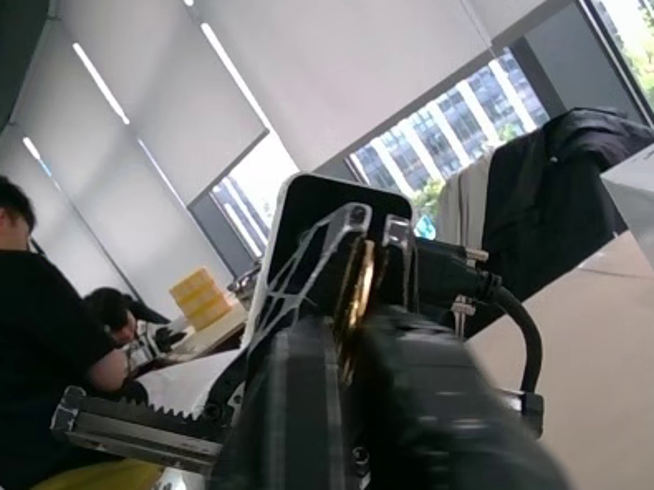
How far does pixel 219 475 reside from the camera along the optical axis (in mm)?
64

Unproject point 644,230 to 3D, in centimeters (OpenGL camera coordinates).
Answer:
(13.8, 0.6, -29.7)

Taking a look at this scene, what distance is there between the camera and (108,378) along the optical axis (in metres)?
1.224

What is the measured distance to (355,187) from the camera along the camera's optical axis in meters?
0.220

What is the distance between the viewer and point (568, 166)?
0.952 meters

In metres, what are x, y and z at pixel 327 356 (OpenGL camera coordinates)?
(0.000, -0.013, -0.075)

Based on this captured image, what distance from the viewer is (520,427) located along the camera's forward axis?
2.68 inches

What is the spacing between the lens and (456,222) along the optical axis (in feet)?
3.707

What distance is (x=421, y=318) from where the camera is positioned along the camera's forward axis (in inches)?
3.59

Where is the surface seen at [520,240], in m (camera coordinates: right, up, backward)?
(0.285, 0.006, -1.001)

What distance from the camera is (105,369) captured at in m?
1.222

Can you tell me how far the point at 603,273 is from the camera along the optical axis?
0.655 metres
